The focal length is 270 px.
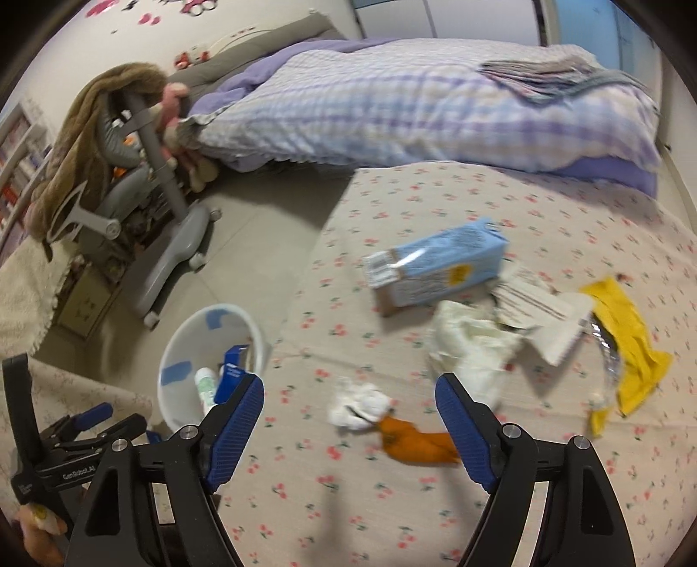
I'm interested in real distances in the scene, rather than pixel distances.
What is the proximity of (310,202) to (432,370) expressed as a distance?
0.87 metres

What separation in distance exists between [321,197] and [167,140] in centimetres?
98.0

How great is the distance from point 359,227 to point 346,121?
31.5 centimetres

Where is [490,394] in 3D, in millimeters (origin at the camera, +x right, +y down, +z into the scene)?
(83, 52, 139)

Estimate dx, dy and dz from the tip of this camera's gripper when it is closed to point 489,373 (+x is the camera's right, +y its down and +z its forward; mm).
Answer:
(81, 2, 11)

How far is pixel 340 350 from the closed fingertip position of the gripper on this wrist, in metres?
0.11

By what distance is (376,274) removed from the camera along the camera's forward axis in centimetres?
20.2

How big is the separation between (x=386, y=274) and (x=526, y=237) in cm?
17.0

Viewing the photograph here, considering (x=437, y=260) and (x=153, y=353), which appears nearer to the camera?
(x=437, y=260)

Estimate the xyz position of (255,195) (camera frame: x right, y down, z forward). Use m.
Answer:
(-0.435, -0.509, 1.097)

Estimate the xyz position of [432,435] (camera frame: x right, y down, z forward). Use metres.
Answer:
(0.057, 0.089, 0.164)

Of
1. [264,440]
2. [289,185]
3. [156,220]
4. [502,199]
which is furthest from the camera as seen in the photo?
[156,220]

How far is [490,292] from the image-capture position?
0.21 meters

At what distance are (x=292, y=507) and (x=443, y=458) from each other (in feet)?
0.42

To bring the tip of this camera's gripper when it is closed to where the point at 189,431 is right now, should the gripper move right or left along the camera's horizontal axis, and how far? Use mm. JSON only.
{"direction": "left", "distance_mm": 54}

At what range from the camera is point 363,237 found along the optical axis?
30.3 centimetres

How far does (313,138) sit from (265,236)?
445 mm

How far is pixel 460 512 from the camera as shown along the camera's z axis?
13.7cm

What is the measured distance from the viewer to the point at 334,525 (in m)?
0.16

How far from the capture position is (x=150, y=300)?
843 mm

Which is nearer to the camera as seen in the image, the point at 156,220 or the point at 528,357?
the point at 528,357

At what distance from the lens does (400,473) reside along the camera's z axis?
16.7 cm

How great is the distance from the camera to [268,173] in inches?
45.90

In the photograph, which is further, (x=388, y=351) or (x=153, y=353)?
(x=153, y=353)

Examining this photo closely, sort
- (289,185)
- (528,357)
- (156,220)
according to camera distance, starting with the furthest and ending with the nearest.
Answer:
(156,220), (289,185), (528,357)

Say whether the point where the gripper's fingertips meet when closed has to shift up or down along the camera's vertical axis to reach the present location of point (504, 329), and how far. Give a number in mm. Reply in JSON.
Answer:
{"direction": "up", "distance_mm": 20}

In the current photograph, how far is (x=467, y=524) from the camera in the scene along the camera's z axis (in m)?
0.13
